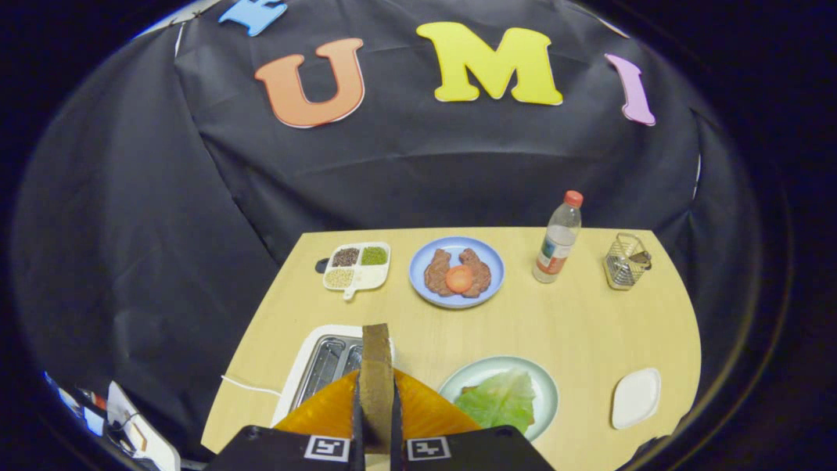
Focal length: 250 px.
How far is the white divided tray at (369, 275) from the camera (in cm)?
60.5
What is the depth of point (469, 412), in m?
0.29
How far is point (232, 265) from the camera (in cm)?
78.0
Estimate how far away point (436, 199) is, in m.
0.73
